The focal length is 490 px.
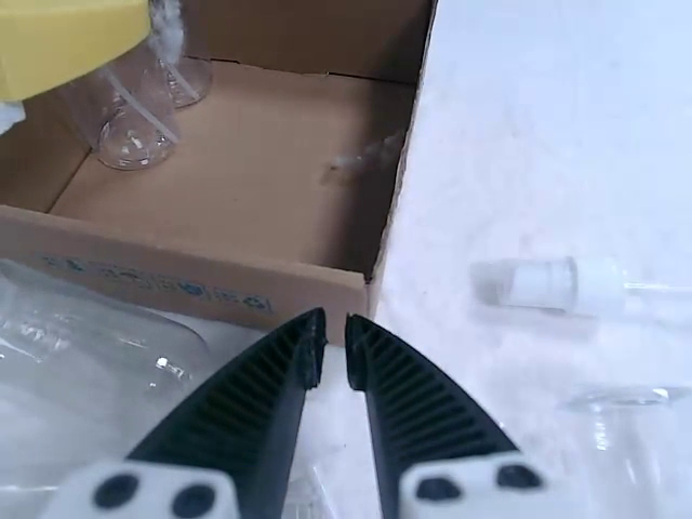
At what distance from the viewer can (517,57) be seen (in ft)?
0.84

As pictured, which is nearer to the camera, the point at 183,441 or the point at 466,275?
the point at 183,441

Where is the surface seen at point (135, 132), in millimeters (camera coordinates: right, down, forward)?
(-105, -60, 231)

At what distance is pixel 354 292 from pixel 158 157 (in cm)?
14.0

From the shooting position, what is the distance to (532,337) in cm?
17.8

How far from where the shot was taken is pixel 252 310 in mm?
163

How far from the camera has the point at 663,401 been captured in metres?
0.17

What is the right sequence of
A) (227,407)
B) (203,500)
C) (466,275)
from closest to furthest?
(203,500) < (227,407) < (466,275)

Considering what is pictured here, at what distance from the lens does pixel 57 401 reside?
6.58 inches

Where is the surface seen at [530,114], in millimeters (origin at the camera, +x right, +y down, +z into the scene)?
(83, -70, 236)

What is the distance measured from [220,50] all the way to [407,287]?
0.520 feet

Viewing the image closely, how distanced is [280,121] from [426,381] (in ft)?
0.55

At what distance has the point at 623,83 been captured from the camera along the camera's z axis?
24.6 centimetres

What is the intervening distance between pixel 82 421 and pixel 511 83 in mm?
237

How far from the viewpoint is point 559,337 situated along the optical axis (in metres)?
0.18

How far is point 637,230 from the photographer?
20.2 cm

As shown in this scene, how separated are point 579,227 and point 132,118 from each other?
21.0 cm

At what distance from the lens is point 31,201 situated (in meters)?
0.20

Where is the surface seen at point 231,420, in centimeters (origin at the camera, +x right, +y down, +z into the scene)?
(-2.4, 3.1, 9.3)

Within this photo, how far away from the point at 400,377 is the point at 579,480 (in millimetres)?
86

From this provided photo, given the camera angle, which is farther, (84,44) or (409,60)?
(409,60)

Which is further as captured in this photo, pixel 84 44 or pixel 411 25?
pixel 411 25

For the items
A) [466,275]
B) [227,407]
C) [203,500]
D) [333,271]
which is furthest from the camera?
[466,275]
